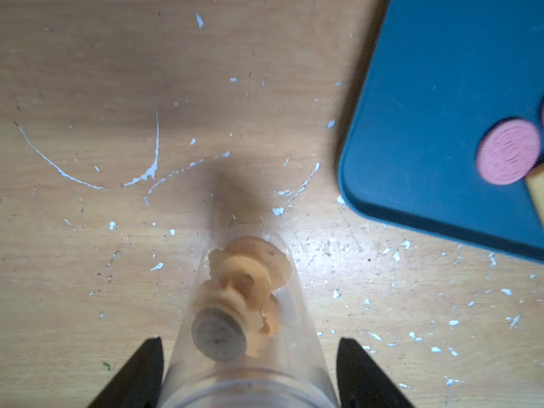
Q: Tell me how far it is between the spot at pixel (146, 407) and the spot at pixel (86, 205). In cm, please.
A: 15.2 centimetres
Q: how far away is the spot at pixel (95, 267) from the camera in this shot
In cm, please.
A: 19.6 centimetres
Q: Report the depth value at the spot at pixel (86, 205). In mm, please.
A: 182 millimetres
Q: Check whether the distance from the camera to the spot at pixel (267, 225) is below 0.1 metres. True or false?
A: false
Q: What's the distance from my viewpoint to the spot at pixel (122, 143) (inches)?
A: 6.9 inches
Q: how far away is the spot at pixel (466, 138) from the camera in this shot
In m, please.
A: 0.204 metres
